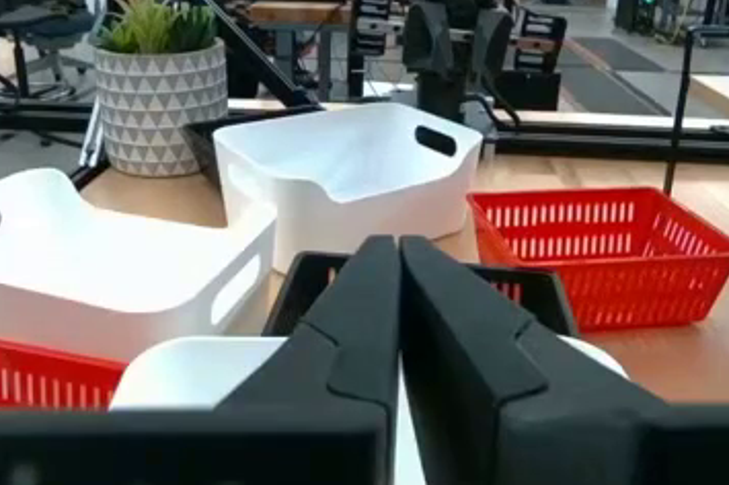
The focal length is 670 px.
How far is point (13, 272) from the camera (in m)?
0.427
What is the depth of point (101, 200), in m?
0.617
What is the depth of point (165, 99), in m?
0.642
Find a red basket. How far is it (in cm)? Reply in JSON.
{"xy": [664, 264], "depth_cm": 41.3}
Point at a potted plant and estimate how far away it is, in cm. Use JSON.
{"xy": [163, 91], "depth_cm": 63.8}
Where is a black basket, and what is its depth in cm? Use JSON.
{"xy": [532, 286], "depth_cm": 38.7}
